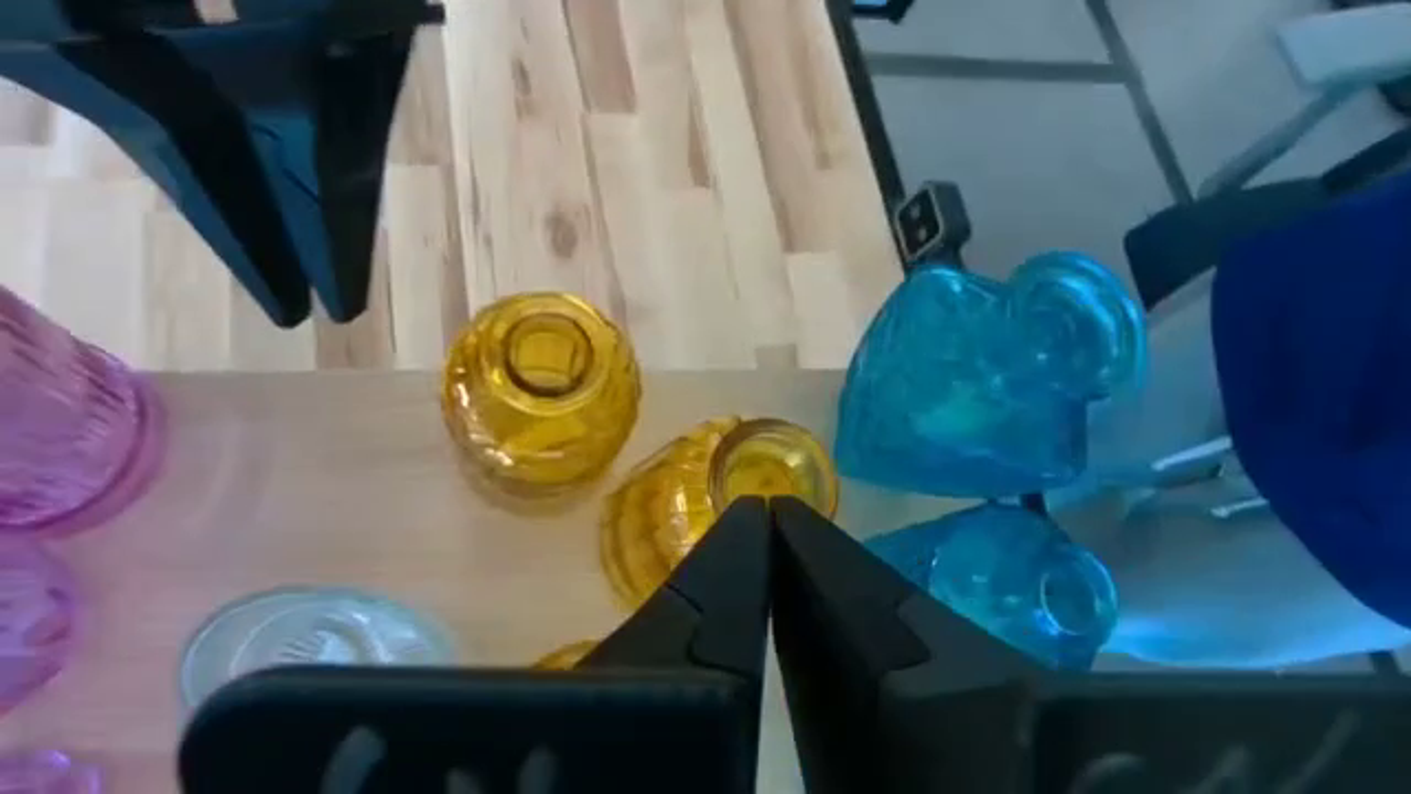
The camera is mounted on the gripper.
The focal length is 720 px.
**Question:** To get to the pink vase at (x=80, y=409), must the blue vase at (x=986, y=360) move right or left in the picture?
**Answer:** left

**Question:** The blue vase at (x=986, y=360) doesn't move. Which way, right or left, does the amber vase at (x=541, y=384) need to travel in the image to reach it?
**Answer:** right

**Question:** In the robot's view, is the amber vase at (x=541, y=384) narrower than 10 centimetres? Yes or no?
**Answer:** yes

